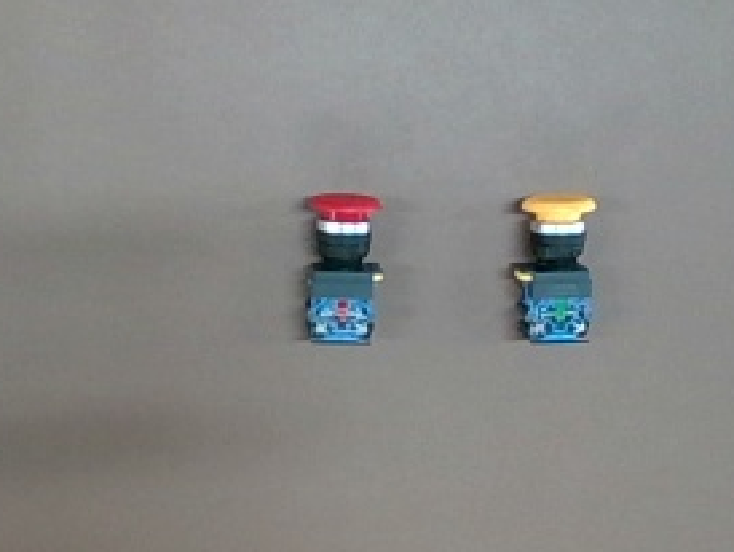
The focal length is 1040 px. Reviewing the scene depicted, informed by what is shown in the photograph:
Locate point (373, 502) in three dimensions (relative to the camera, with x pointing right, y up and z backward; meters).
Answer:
(0.003, -0.132, -0.598)

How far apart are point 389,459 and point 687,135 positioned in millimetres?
244

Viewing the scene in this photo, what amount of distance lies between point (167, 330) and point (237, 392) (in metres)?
0.052

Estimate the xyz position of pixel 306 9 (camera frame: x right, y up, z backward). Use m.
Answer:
(-0.032, 0.139, -0.556)

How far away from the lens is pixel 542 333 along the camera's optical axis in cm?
56.7

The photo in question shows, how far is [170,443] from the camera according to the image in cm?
58.1

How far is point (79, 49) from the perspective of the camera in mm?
547

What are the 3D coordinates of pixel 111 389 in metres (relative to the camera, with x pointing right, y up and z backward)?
(-0.144, -0.064, -0.574)

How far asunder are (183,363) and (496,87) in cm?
22.8

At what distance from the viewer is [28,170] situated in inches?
21.78

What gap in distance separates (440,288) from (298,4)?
170mm

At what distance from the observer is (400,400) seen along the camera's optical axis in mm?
591

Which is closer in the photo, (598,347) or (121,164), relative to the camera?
(121,164)

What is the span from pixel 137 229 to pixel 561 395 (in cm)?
25.7

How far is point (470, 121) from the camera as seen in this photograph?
573 millimetres

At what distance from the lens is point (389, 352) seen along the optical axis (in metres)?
0.586

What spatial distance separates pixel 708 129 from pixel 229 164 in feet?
0.861

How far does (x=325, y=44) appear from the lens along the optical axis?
1.836 feet

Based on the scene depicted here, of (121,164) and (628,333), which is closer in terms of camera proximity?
(121,164)

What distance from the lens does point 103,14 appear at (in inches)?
21.50
